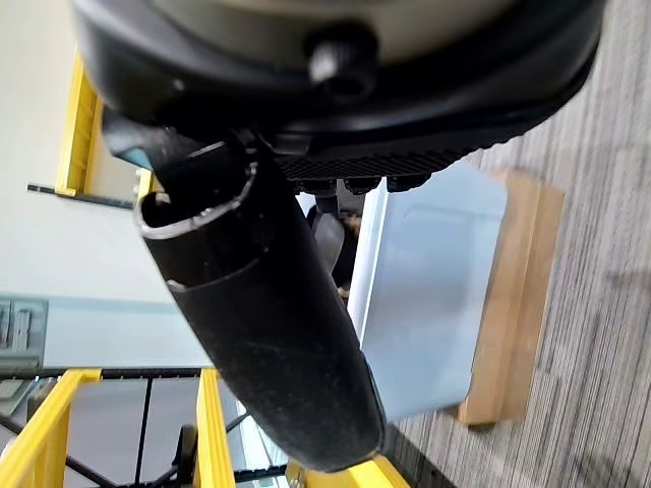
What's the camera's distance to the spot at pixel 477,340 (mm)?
563 mm
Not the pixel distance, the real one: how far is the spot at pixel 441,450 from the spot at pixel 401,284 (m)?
0.620 m
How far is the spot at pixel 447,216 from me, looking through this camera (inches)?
19.1 in
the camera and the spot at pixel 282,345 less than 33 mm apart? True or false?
false
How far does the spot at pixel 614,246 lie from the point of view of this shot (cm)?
53.4 cm
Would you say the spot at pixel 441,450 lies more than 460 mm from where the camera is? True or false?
true
